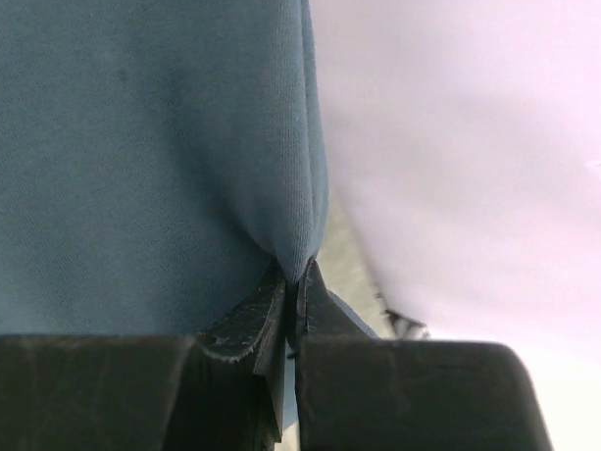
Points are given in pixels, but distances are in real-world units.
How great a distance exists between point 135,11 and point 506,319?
319 millimetres

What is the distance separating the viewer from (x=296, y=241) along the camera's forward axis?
5.05 inches

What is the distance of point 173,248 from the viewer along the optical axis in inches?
5.53

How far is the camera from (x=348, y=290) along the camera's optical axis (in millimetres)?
285

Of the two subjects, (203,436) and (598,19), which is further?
(598,19)

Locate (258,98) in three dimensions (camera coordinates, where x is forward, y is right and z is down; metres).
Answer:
(0.122, -0.013, -0.040)

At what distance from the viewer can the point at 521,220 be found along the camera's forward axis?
21.7 centimetres

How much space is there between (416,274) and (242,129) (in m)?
0.254

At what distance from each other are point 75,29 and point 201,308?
4.04 inches

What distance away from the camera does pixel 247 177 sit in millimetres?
130

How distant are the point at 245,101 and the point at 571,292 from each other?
23.5cm

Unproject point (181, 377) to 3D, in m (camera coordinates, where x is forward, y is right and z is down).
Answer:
(0.033, -0.010, 0.013)

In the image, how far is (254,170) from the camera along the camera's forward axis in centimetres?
12.8

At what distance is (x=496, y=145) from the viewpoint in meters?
0.191

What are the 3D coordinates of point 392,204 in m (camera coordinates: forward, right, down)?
(0.279, 0.067, -0.015)

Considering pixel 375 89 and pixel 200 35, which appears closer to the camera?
pixel 200 35

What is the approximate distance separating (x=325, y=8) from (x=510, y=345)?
31.0 cm

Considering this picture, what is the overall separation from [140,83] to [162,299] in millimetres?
77

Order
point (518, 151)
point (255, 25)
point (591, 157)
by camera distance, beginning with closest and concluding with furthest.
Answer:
point (255, 25) < point (591, 157) < point (518, 151)

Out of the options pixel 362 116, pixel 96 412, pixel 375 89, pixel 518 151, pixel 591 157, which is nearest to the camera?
pixel 96 412

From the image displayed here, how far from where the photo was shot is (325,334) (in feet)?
0.258

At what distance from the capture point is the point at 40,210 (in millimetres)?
126

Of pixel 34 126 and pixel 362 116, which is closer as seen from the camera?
pixel 34 126
